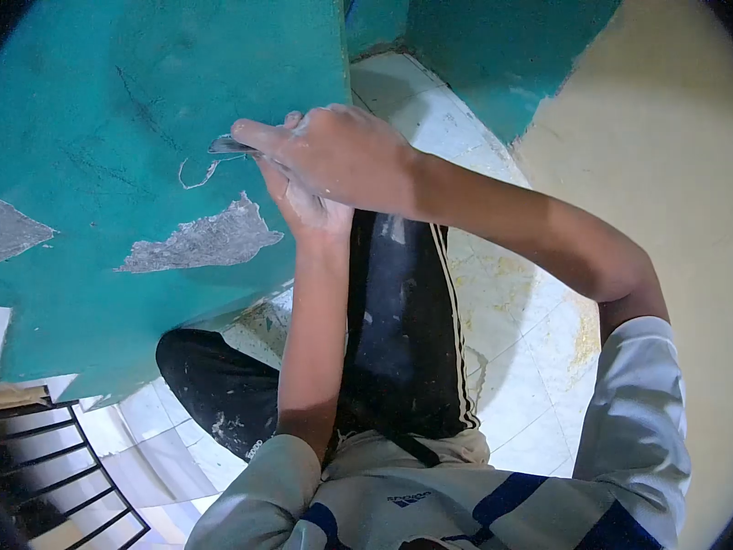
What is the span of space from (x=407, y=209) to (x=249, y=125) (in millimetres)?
129

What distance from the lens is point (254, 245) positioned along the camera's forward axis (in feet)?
1.389

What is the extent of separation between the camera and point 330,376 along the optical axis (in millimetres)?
316

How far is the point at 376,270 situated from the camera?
40.2 cm

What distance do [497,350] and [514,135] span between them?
27.69 inches

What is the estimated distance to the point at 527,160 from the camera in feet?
2.550

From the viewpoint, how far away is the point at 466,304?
2.576ft

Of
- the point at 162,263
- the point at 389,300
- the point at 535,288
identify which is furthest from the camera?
the point at 535,288

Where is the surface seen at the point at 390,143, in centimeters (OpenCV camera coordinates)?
(1.8, -9.6, 19.0)

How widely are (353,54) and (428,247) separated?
1017mm

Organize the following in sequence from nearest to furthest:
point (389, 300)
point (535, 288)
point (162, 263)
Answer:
point (162, 263), point (389, 300), point (535, 288)

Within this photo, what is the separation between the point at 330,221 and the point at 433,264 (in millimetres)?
193

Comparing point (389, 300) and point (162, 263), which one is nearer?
point (162, 263)

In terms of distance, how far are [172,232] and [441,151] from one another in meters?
0.836

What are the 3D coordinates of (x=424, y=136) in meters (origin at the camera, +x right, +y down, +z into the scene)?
(0.196, -0.471, 0.865)

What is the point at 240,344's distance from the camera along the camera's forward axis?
78.6cm

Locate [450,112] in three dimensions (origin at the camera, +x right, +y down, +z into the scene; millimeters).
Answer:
(306, -596, 878)

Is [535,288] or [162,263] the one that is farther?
[535,288]

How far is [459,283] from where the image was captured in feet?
2.605

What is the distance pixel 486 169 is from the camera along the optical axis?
848 mm

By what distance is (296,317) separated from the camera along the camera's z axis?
0.292 m

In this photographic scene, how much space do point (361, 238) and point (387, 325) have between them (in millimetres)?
131
